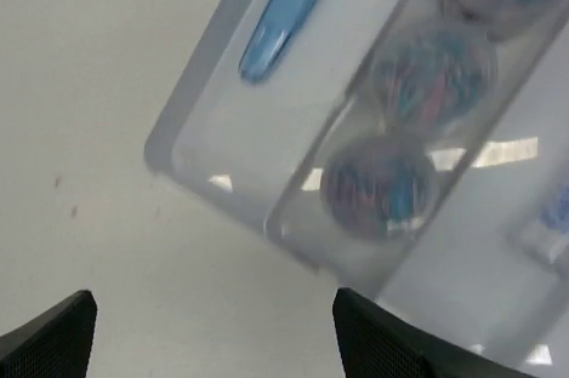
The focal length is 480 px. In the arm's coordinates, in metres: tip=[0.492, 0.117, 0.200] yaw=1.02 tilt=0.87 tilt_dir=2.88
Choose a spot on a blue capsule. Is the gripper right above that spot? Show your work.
Blue capsule: at (285, 13)
Going straight down, the gripper lands at: (303, 243)
Gap right in the image ≈ -0.010 m
Gap up in the image ≈ 0.146 m
Image right, in the arm's axes = (cos(yaw), sin(yaw)) = (cos(1.02), sin(1.02)) = (0.523, 0.852)
Image up, in the arm's axes = (-sin(yaw), cos(yaw)) = (-0.852, 0.523)
Move = gap right · image right + gap up · image up = -0.010 · (0.523, 0.852) + 0.146 · (-0.852, 0.523) = (-0.130, 0.068) m
Goal = tip + move = (0.492, 0.117) + (-0.130, 0.068) = (0.362, 0.185) m
Distance to move = √((-0.130)² + 0.068²) = 0.147 m
Lined up (within 0.02 m)? 0.147 ≥ 0.02, so no
